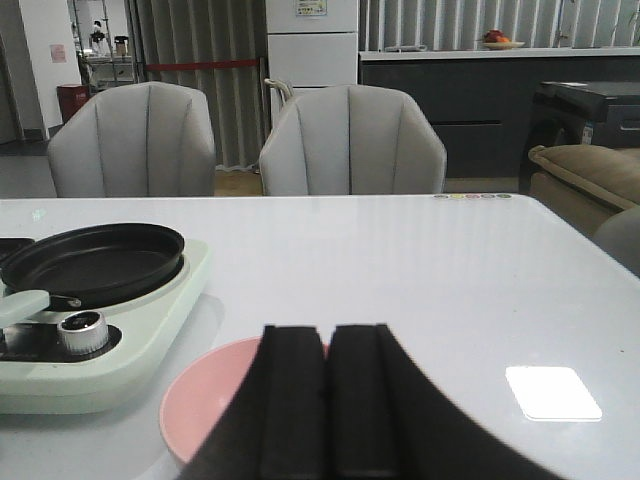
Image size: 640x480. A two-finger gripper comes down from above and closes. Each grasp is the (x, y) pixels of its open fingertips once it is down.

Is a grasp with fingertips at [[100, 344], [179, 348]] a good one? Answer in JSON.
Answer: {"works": false, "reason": "finger_hits_object"}

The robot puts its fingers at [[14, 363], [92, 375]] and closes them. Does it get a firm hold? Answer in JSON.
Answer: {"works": false, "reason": "misses"}

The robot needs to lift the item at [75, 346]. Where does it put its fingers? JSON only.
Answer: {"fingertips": [[44, 349], [123, 328]]}

